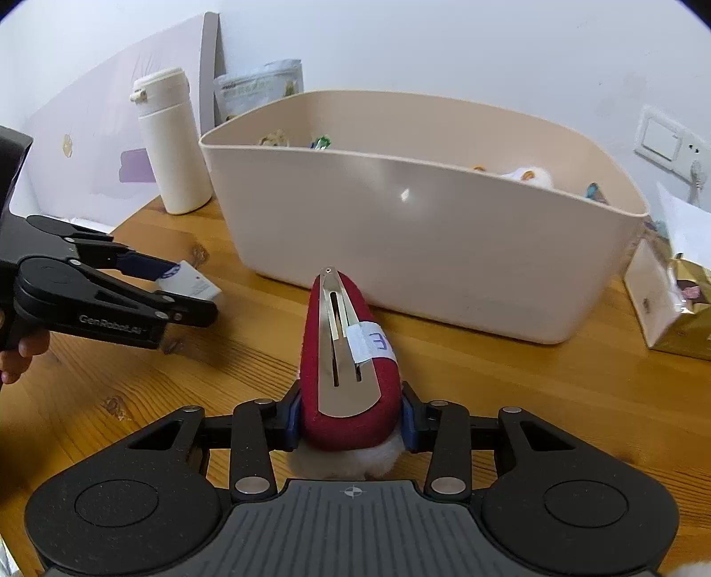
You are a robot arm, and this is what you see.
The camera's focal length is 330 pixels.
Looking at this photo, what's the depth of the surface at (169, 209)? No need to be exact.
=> Somewhere near 14 inches.
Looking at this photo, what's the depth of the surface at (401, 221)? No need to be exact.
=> Somewhere near 6 inches.
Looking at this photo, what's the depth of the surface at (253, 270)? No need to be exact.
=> Somewhere near 10 inches.
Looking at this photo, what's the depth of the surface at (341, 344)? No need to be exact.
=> Somewhere near 5 inches.
